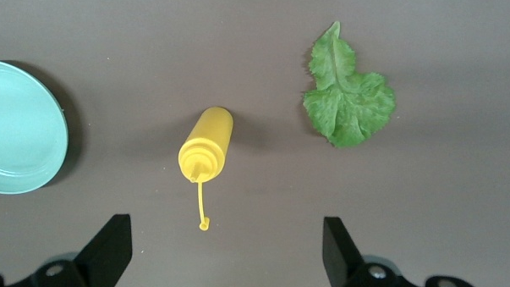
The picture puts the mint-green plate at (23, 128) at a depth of 47.4 cm.
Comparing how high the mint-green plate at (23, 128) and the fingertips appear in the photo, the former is higher.
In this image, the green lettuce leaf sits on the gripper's right.
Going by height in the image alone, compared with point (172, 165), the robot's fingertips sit lower.
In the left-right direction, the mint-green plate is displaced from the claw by 32.0 cm left.
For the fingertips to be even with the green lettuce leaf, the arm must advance 29.0 cm.
